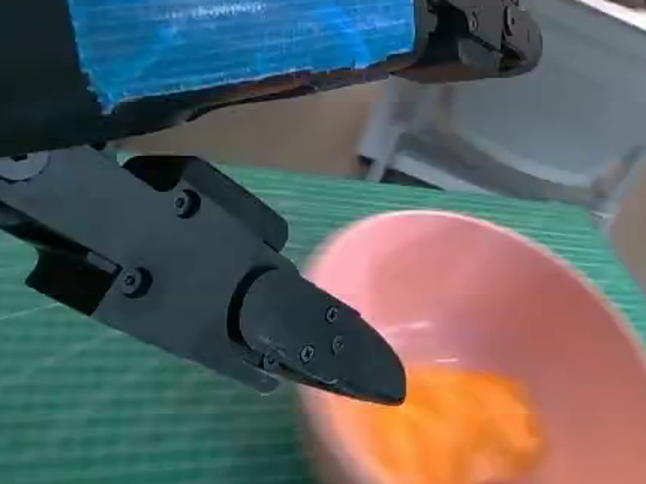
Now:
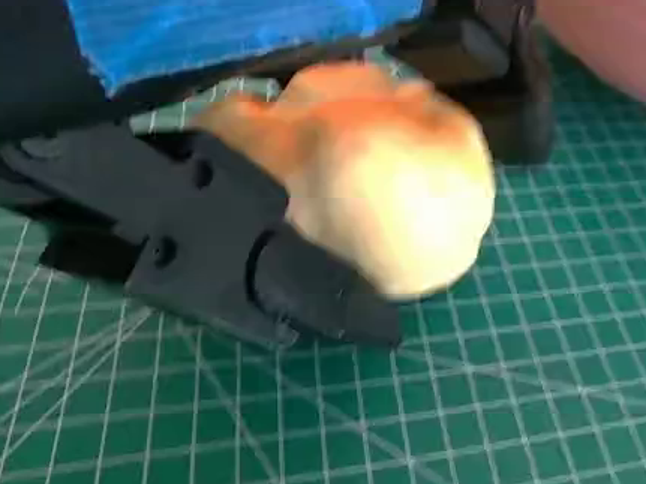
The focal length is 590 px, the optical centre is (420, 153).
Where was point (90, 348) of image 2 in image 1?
out of view
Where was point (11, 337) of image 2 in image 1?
out of view
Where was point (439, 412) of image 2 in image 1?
out of view
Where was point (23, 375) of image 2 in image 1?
out of view
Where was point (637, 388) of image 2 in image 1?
out of view
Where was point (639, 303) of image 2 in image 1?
out of view
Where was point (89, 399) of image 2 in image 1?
out of view
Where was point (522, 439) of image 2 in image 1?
out of view
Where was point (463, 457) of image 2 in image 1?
out of view
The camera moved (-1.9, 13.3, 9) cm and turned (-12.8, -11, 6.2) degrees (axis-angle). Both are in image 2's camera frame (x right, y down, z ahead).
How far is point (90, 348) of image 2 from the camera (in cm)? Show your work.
Same point in image 1: out of view, so can't triangulate
Estimated depth ≈ 14.1 cm
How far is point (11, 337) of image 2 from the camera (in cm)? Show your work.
Same point in image 1: out of view, so can't triangulate
Estimated depth ≈ 14.0 cm
